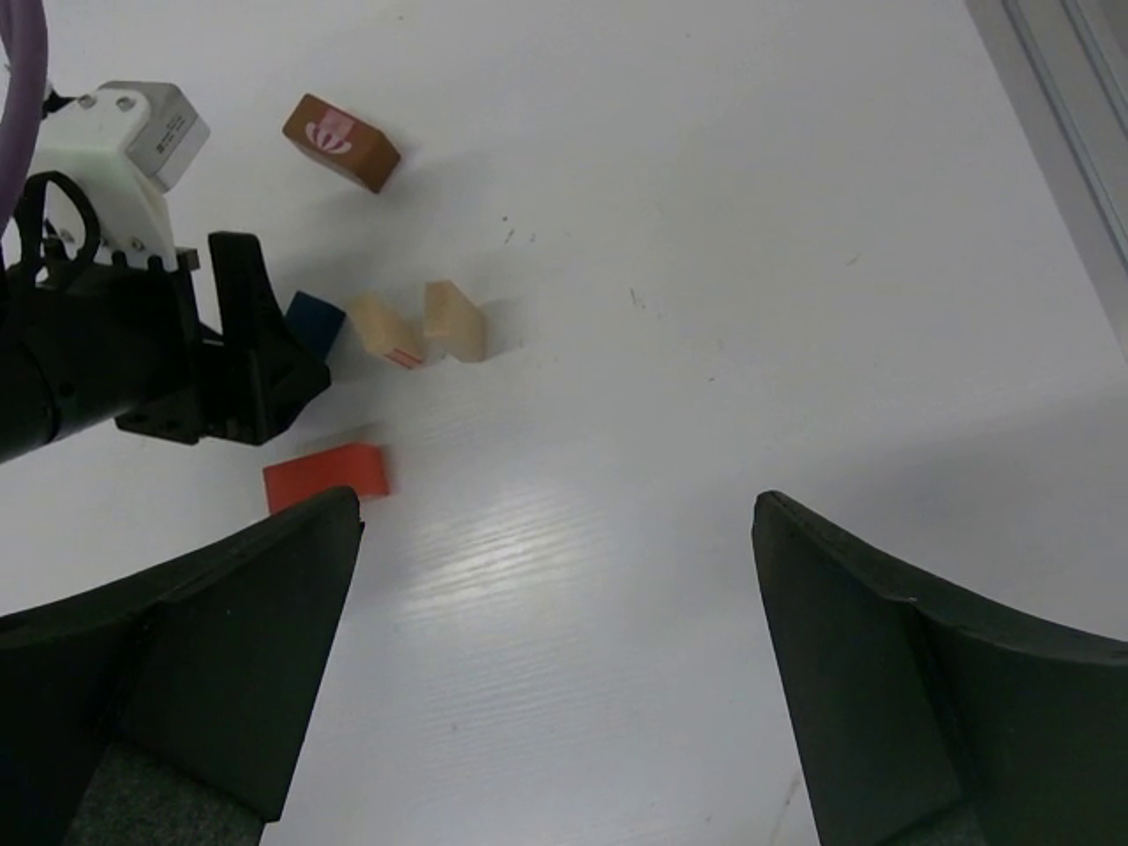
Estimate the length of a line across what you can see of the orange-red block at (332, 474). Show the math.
Real span ~ 6.4 cm
Endpoints: (267, 485), (383, 467)
Span in the image = sqrt((383 - 267)**2 + (485 - 467)**2) = 117 px
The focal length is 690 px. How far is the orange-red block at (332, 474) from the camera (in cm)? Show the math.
Distance from the camera = focal length * real span / span in the image = 690 * 6.4 / 117 = 37.7 cm
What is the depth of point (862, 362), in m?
0.37
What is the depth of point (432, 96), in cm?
43.7
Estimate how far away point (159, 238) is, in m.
0.28
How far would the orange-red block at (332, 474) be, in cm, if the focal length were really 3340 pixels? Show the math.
Distance from the camera = focal length * real span / span in the image = 3340 * 6.4 / 117 = 182.7 cm
